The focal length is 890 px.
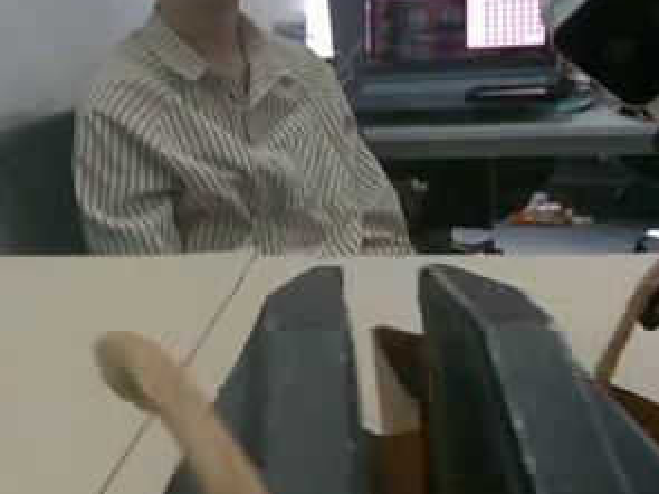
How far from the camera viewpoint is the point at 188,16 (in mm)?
993

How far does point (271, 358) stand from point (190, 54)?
0.94 metres

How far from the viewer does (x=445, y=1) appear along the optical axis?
1368 millimetres

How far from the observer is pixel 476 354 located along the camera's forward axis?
3.07 inches

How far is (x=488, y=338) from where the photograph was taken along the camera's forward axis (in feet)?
0.25

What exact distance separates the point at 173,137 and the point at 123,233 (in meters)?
0.12

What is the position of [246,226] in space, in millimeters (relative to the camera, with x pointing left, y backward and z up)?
(97, -1023, 23)

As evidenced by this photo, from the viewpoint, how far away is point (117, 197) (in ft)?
3.16

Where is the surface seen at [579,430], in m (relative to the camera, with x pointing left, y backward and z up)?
(-0.019, -0.068, -0.014)

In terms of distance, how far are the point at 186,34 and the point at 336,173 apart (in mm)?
245

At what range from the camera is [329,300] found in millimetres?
84

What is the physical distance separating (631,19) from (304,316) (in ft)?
0.73

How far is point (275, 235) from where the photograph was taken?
1040mm

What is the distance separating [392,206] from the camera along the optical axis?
1130 millimetres

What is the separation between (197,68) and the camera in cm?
97.7

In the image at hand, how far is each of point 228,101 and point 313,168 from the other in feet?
0.43

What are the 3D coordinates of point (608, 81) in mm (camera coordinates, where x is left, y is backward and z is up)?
(-86, -278, 52)
